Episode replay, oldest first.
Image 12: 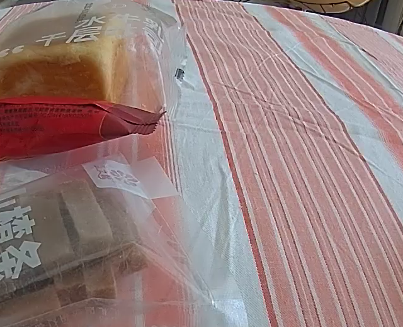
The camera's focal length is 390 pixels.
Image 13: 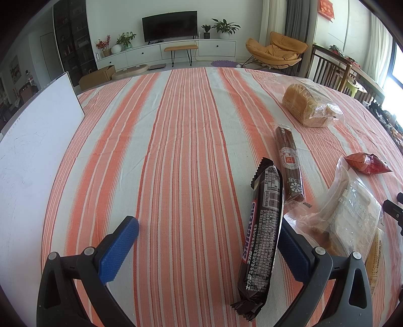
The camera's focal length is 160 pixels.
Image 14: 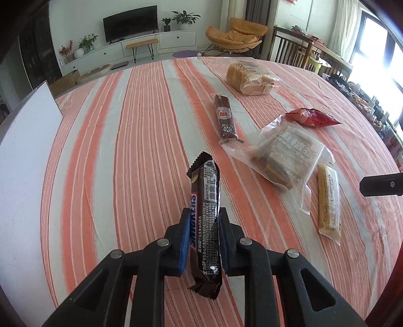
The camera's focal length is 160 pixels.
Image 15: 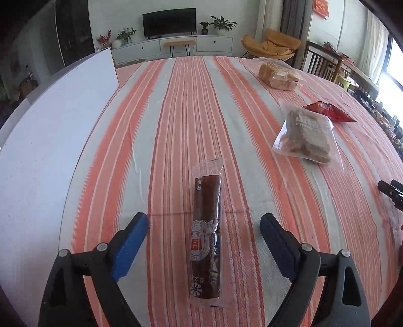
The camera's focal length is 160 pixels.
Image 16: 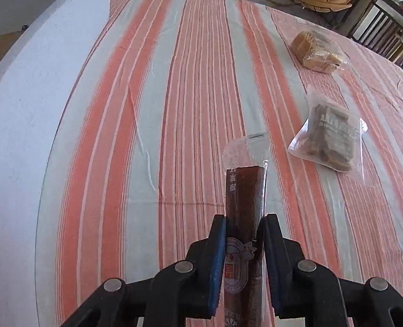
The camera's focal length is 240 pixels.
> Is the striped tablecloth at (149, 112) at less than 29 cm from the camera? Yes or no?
yes
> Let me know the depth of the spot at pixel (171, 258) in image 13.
9.5 cm
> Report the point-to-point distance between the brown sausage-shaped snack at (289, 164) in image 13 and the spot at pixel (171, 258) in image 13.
12.4 cm
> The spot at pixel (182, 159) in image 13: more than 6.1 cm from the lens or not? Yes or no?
yes
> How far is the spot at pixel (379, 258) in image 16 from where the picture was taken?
18.6 cm
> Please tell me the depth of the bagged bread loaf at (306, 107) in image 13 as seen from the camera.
16.0 cm
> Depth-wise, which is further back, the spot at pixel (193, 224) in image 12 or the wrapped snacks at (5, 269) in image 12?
the spot at pixel (193, 224) in image 12
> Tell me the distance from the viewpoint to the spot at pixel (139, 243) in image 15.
9.2 cm
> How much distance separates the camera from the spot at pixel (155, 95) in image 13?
23.3 cm
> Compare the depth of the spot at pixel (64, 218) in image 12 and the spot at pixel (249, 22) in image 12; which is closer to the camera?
the spot at pixel (64, 218) in image 12
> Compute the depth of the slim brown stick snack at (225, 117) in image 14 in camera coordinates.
18.0 cm
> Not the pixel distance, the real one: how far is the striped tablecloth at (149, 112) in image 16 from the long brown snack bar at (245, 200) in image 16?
14.9 cm
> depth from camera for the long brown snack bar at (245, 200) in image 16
11.0 cm
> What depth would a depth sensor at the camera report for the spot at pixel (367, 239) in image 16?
19.6 cm
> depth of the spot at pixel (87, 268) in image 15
5.0 cm
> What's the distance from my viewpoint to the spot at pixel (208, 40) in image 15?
180.4 cm
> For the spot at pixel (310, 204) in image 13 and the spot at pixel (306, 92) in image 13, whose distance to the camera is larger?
the spot at pixel (306, 92) in image 13
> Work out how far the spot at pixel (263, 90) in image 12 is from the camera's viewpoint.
26.0 cm
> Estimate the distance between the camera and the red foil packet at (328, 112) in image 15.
20.1 cm
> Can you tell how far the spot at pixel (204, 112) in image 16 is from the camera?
23.8 cm
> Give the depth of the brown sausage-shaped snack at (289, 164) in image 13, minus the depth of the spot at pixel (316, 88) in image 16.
-18.6 cm
